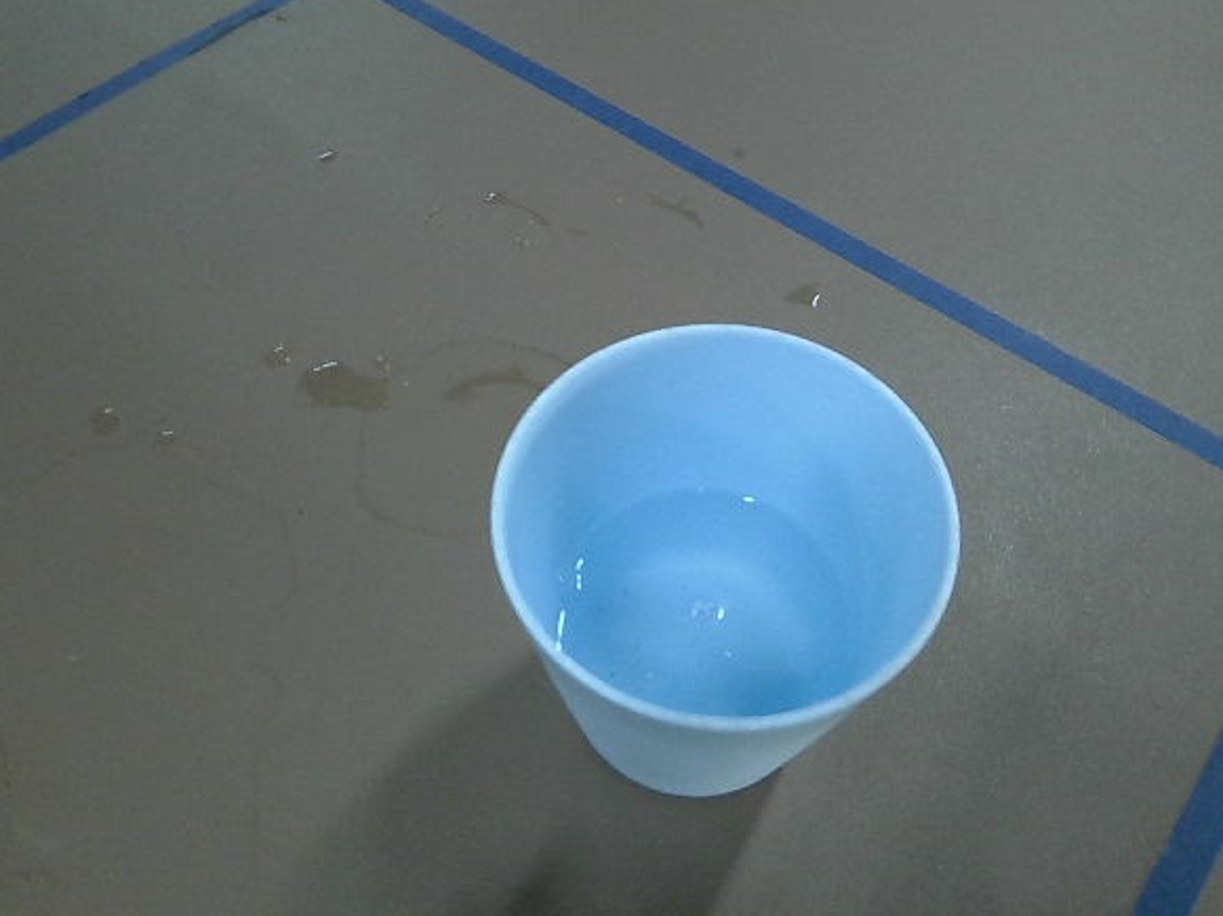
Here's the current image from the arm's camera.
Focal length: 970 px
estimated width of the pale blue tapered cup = 7.7 cm
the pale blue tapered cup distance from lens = 22.6 cm
